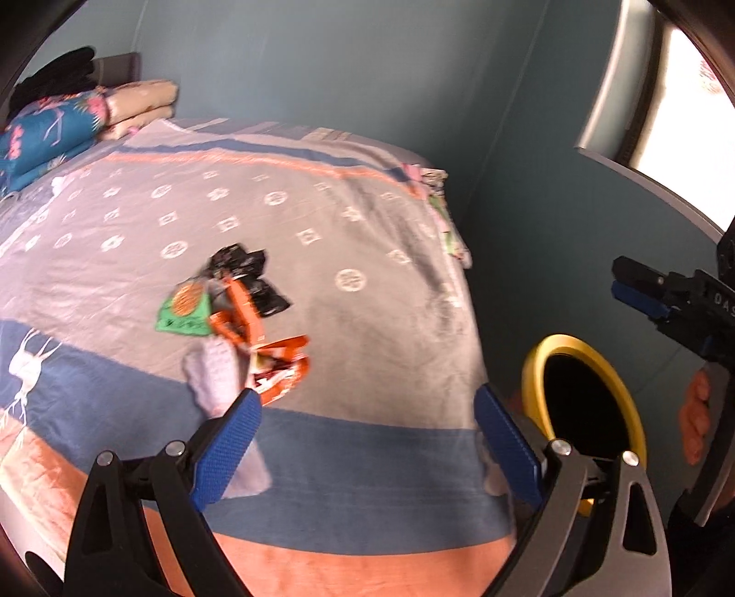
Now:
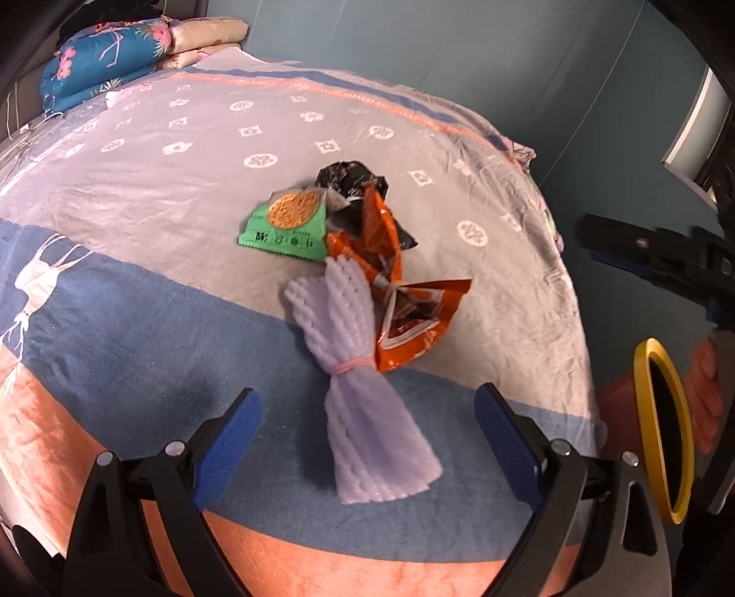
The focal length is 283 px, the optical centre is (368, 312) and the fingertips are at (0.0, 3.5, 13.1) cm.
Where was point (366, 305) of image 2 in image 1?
[230, 367]
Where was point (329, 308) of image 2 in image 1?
[203, 373]
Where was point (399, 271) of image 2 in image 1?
[257, 336]
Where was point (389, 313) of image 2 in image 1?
[250, 370]
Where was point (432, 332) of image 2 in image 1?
[289, 379]
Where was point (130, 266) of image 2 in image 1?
[89, 354]
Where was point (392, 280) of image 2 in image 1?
[252, 345]
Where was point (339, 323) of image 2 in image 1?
[209, 383]
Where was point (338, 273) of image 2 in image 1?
[208, 349]
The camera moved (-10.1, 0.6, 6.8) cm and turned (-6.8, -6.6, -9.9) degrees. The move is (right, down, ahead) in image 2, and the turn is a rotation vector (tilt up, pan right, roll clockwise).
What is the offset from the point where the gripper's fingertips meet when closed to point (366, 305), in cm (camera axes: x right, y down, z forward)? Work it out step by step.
In image 1: (230, 367)
Lens distortion: too large to triangulate
Depth ~ 17.9 cm
Right of the camera = (x - centre x) * depth / focal length = (366 - 368) * 17.9 / 283 = -0.1 cm
Down from the camera = (y - centre y) * depth / focal length = (305 - 312) * 17.9 / 283 = -0.4 cm
Offset = (right, down, depth) - fingertips = (-0.1, -0.4, 17.9) - (0.0, 3.5, 13.1) = (-0.1, -3.9, 4.8) cm
If I closed now, would that point be between the fingertips? no
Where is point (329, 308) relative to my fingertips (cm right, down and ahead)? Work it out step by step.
In image 1: (203, 373)
Lens distortion: too large to triangulate
Depth ~ 16.7 cm
Right of the camera = (x - centre x) * depth / focal length = (329 - 368) * 16.7 / 283 = -2.3 cm
Down from the camera = (y - centre y) * depth / focal length = (308 - 312) * 16.7 / 283 = -0.2 cm
Offset = (right, down, depth) - fingertips = (-2.3, -0.2, 16.7) - (0.0, 3.5, 13.1) = (-2.3, -3.7, 3.6) cm
If I closed now, would that point be between the fingertips? no
